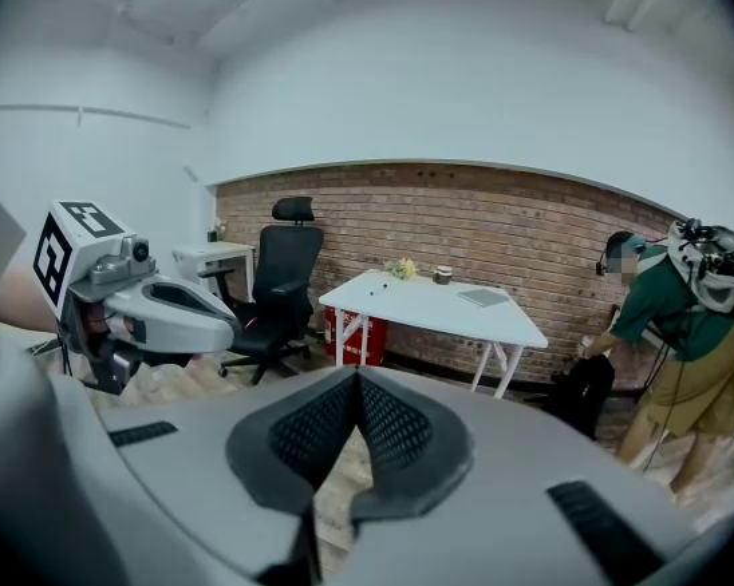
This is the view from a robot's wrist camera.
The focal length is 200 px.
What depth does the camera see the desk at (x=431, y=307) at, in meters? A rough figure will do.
0.75 m.
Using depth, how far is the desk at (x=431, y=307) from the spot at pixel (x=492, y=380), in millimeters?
1044 mm.
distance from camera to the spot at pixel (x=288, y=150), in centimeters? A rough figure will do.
125 cm.
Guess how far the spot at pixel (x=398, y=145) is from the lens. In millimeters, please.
986 mm.
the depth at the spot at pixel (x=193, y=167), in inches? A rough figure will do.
63 in.
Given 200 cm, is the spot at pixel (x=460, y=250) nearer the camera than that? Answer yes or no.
Yes.
